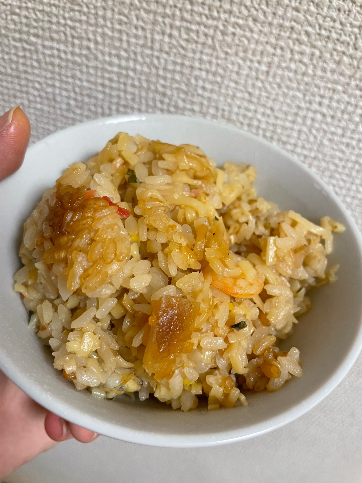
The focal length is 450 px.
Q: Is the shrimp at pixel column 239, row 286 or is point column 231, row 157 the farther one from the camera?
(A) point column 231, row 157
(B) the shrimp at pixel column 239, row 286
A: A
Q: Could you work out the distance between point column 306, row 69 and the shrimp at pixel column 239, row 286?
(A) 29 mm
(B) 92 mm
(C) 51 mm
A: B
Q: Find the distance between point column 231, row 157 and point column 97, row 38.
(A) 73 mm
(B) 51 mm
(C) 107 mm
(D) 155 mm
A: A
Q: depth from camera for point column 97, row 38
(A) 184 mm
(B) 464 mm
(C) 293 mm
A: A
